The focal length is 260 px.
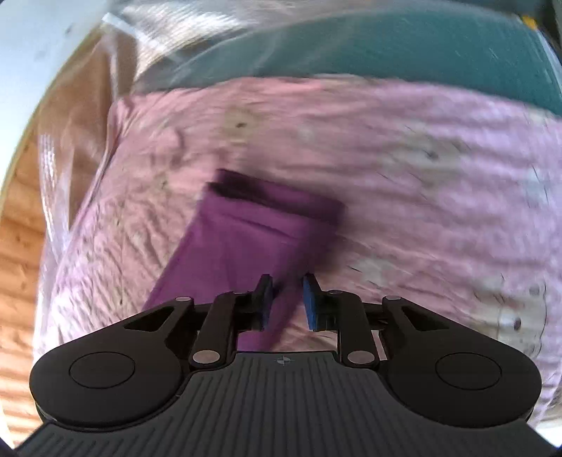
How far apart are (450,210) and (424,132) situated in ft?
0.200

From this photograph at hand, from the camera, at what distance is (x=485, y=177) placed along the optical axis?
0.133 meters

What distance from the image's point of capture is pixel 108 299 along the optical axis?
0.990ft

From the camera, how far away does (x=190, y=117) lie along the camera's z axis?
0.328 metres

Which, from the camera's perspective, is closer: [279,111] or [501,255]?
[501,255]

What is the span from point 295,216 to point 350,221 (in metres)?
0.037

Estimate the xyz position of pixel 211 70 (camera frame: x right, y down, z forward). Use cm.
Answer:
(-12.5, -25.9, 36.1)

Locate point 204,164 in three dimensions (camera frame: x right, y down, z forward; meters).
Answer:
(-0.091, -0.069, 0.269)

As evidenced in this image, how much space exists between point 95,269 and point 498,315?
0.508m

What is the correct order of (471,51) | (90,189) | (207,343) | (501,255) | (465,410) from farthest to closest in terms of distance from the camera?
(90,189)
(471,51)
(501,255)
(207,343)
(465,410)

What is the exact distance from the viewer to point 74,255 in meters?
0.409

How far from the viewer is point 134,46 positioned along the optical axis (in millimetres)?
399

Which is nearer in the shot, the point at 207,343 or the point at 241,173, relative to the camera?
the point at 207,343

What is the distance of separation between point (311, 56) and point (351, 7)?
5.38 inches

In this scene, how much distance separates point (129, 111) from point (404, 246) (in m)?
0.545

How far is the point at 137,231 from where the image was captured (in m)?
0.304

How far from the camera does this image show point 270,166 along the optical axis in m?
0.219

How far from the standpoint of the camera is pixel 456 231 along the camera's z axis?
0.444ft

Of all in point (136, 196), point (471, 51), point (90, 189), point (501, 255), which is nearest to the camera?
point (501, 255)

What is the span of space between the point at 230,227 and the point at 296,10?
40.5cm

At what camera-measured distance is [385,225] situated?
0.520ft

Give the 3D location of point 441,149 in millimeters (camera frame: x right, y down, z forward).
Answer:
(105, -54, 152)

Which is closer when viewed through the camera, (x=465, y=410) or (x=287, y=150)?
(x=465, y=410)
